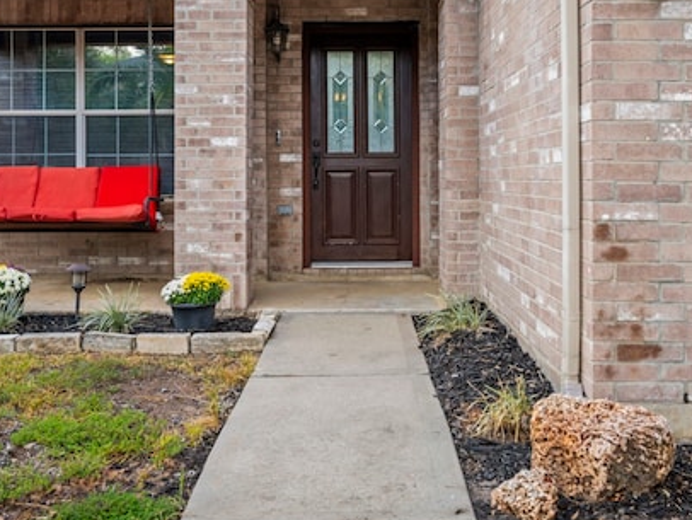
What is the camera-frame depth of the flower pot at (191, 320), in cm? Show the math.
Edges: (172, 320), (216, 318)
True span parallel to the image plane ≈ 28.0 cm
Span in pixels = sqrt((216 - 172)^2 + (320 - 318)^2) = 44 px
Focal length ≈ 720 px
Distance = focal length * true span / span in pixels = 720 * 28.0 / 44 = 458.2 cm
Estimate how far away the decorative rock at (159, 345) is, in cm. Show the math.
Edges: (135, 344), (190, 344)
True span parallel to the image plane ≈ 33.5 cm
Span in pixels = 190 - 135 = 55 px
Distance = focal length * true span / span in pixels = 720 * 33.5 / 55 = 438.5 cm
